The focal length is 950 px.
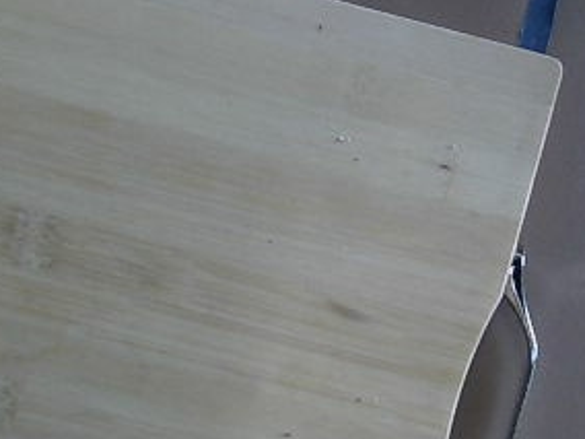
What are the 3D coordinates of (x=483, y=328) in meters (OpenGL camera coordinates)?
(0.066, -0.038, -0.325)

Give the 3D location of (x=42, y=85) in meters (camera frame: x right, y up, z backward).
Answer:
(-0.084, 0.045, -0.337)

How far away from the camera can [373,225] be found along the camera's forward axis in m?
0.33

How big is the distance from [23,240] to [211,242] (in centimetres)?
6.4

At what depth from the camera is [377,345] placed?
0.33 meters

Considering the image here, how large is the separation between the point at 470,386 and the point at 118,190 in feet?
0.46

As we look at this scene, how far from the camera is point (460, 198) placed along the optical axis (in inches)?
12.76

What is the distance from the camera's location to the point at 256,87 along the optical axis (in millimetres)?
330

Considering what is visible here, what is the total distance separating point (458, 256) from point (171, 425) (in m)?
0.12

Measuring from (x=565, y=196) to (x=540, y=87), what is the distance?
4.0 centimetres

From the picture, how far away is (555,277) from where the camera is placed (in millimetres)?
333

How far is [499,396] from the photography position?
0.33 meters

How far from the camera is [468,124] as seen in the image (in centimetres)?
32.4

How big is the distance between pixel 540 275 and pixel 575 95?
6.4cm

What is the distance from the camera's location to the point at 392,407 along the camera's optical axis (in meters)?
0.33

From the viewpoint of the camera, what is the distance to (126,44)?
0.33 m

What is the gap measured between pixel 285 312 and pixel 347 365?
0.093 ft

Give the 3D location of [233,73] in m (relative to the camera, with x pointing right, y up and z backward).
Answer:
(-0.019, 0.049, -0.331)
